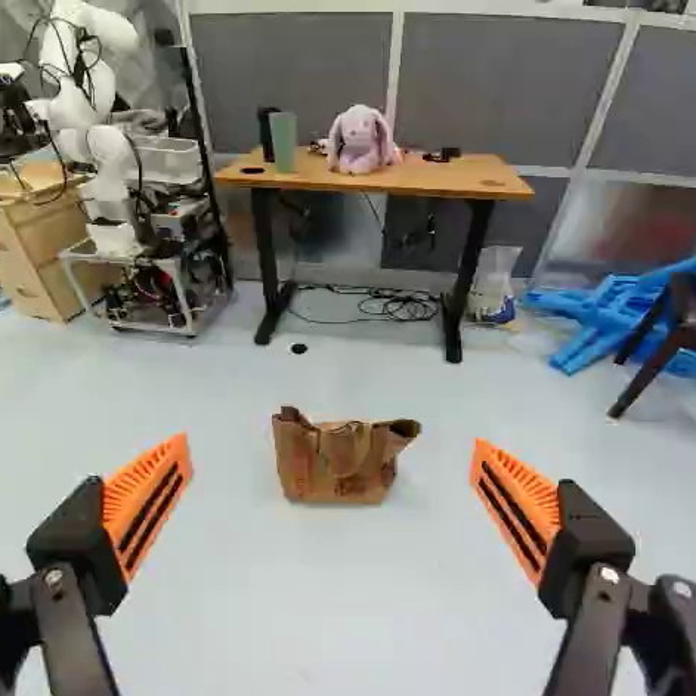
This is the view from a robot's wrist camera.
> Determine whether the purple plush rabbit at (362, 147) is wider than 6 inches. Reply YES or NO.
YES
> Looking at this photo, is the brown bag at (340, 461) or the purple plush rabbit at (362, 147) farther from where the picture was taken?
the purple plush rabbit
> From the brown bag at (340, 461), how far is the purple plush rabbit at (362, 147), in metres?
1.052 metres
